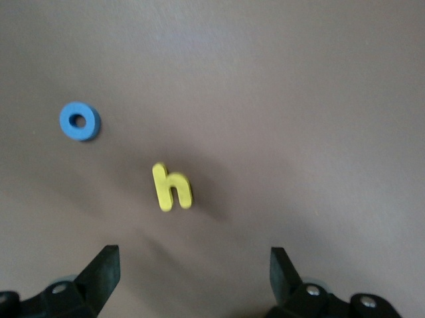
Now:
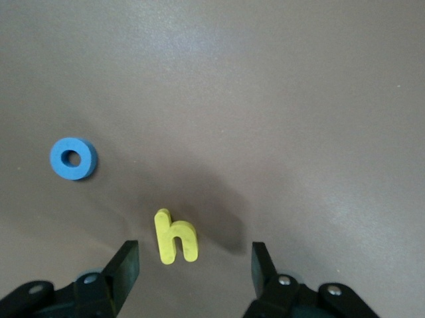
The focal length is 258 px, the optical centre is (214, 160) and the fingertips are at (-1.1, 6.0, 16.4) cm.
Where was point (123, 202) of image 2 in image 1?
[124, 159]
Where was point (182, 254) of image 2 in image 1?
[178, 202]
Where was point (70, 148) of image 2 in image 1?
[77, 112]
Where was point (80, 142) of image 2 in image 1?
[85, 106]
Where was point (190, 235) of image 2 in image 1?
[184, 184]
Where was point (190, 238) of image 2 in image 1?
[184, 186]
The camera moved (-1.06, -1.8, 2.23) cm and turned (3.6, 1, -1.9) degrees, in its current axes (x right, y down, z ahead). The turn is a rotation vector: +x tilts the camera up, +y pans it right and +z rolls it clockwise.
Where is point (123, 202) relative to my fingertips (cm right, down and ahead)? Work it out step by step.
In image 1: (124, 159)
Lens distortion: small
With the camera's turn undone = (124, 159) rotated by (-3.6, -1, 1.9) degrees = (119, 172)
Parallax in y = 172 − 202 = -30 px
Pixels from centre = 172 − 160 = 12 px
Depth = (focal length × move down − pixels from centre × move ahead) ÷ parallax = (258 × (-1.8) − 12 × 2.23) ÷ (-30) = (-464.4 − 26.76) ÷ (-30) = -491.16 ÷ (-30) = 16.4 cm
Right of the camera = (x − centre x) × depth ÷ focal length = (123 − 214) × 16.4 ÷ 258 = -5.8 cm
Down from the camera = (y − centre y) × depth ÷ focal length = (202 − 160) × 16.4 ÷ 258 = 2.7 cm
Offset = (right, down, depth) − fingertips = (-5.8, 2.7, 16.4) − (-1.1, 6.0, 16.4) = (-4.7, -3.3, 0.0) cm
Between the fingers? no
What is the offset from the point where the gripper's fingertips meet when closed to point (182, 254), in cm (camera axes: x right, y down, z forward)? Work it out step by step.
In image 1: (178, 202)
Lens distortion: small
With the camera's turn undone = (178, 202) rotated by (-3.6, -1, 1.9) degrees = (171, 218)
Parallax in y = 218 − 254 = -36 px
Pixels from centre = 218 − 160 = 58 px
Depth = (focal length × move down − pixels from centre × move ahead) ÷ parallax = (258 × (-1.8) − 58 × 2.23) ÷ (-36) = (-464.4 − 129.34) ÷ (-36) = -593.74 ÷ (-36) = 16.5 cm
Right of the camera = (x − centre x) × depth ÷ focal length = (182 − 214) × 16.5 ÷ 258 = -2.0 cm
Down from the camera = (y − centre y) × depth ÷ focal length = (254 − 160) × 16.5 ÷ 258 = 6.0 cm
Offset = (right, down, depth) − fingertips = (-2.0, 6.0, 16.5) − (-1.1, 6.0, 16.4) = (-0.9, 0.0, 0.1) cm
Between the fingers? yes
